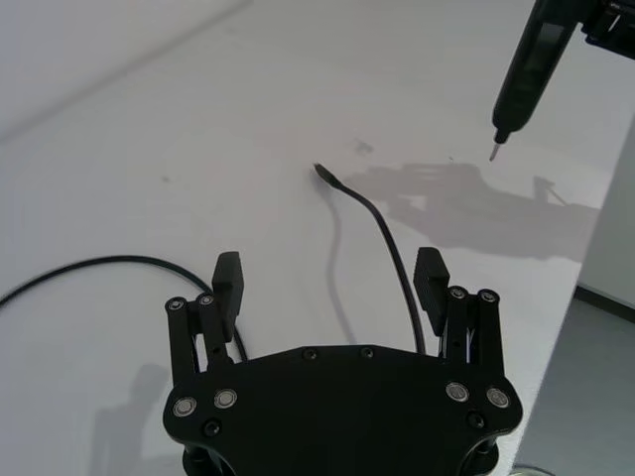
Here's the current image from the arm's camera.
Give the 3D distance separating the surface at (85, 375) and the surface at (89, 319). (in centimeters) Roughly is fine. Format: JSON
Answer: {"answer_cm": 5}
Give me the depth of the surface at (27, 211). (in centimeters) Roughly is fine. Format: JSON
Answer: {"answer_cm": 36}
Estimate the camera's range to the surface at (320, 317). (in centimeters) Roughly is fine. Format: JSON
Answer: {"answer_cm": 30}
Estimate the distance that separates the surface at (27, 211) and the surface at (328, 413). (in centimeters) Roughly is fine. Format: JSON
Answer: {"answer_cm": 39}
